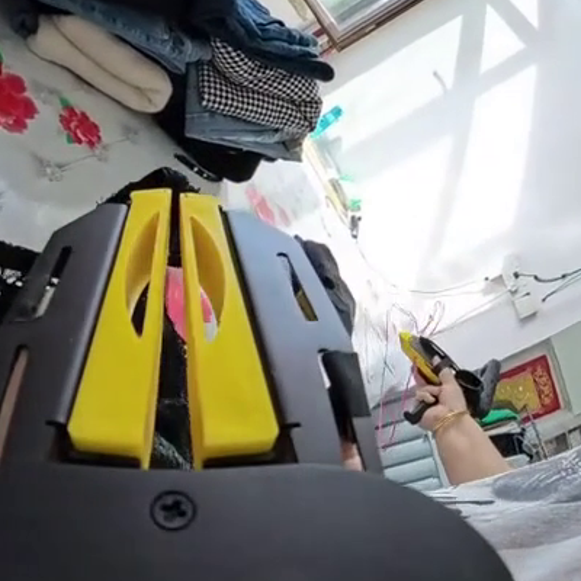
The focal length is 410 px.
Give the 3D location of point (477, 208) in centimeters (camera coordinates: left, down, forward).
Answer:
(-99.7, -38.0, 206.1)

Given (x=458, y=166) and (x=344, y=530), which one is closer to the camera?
(x=344, y=530)

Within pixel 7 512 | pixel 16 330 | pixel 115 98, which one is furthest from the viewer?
pixel 115 98

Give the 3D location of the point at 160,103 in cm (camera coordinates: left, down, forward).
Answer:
(22.6, -33.4, 65.2)

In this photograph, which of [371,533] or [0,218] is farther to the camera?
[0,218]

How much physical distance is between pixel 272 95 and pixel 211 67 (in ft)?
0.43

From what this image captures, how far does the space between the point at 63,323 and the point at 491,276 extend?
2230 millimetres

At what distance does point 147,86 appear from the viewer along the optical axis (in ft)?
2.00

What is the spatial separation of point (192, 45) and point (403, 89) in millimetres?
1980

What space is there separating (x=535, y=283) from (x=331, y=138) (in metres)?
1.40

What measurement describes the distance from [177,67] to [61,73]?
0.677ft

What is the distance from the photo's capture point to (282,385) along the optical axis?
0.08m

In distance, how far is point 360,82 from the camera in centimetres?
230.4

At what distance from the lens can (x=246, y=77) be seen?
669 millimetres

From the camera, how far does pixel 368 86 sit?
2286 mm

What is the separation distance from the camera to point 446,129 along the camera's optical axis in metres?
2.12

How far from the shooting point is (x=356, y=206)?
2241 millimetres

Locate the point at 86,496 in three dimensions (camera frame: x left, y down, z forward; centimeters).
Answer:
(2.6, 3.1, 5.0)

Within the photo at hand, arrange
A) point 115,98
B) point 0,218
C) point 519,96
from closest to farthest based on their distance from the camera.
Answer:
point 0,218
point 115,98
point 519,96

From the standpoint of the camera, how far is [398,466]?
2.04 meters

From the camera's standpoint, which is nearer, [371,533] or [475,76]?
[371,533]

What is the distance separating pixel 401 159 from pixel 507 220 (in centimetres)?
67.1

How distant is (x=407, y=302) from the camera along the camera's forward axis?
220.6 cm
